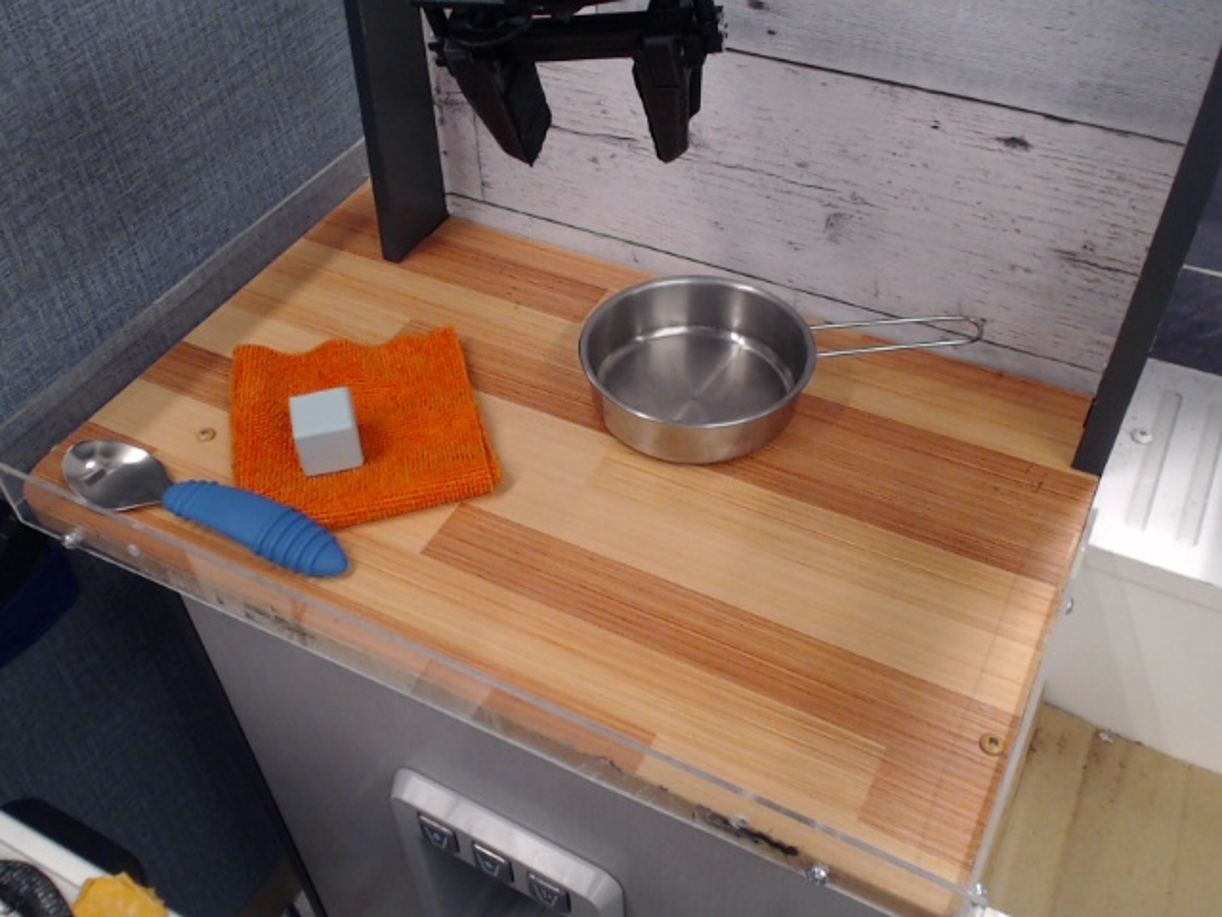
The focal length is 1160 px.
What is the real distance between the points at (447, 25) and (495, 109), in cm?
3.1
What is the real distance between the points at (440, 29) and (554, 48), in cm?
4.1
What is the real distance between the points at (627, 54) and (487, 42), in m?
0.048
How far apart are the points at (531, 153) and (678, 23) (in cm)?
8.1
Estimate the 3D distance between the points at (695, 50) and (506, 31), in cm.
6.6
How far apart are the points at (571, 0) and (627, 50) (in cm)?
2.7
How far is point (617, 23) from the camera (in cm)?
37.5
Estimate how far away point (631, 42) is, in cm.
37.3
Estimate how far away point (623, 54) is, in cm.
37.8
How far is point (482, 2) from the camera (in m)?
0.370
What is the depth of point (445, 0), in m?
0.376
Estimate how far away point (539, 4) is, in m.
0.361
